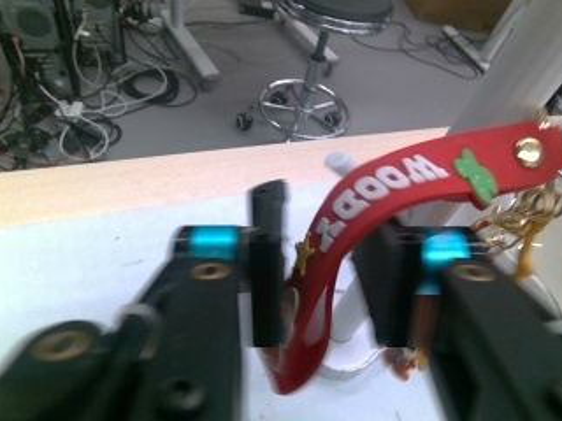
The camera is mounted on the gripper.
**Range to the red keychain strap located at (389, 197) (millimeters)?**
It's 85 millimeters away.

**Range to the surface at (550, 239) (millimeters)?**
It's 294 millimeters away.

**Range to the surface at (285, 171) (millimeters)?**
It's 372 millimeters away.

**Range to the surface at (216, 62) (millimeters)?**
It's 1636 millimeters away.

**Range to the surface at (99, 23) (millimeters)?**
It's 1338 millimeters away.

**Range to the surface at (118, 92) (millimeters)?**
It's 1382 millimeters away.

